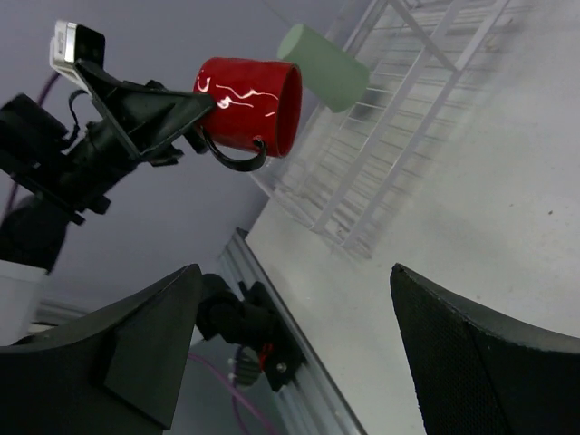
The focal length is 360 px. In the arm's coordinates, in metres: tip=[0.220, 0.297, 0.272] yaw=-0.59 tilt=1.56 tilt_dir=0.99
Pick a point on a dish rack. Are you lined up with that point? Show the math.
Dish rack: pixel (355, 160)
Where the gripper would land, going straight down: (544, 377)
Error right in the picture ≈ -0.063 m
Error up in the picture ≈ 0.221 m
Picture right, in the arm's axes = (cos(yaw), sin(yaw)) = (cos(-0.59), sin(-0.59)) = (0.831, -0.556)
Picture up, in the arm's axes = (-sin(yaw), cos(yaw)) = (0.556, 0.831)
Move = error right * picture right + error up * picture up = -0.063 * (0.831, -0.556) + 0.221 * (0.556, 0.831) = (0.071, 0.219) m
Goal = tip + move = (0.220, 0.297) + (0.071, 0.219) = (0.291, 0.516) m
Length of the move = sqrt(0.071^2 + 0.219^2) = 0.230 m
Lined up (within 0.02 m)? 0.230 >= 0.02, so no
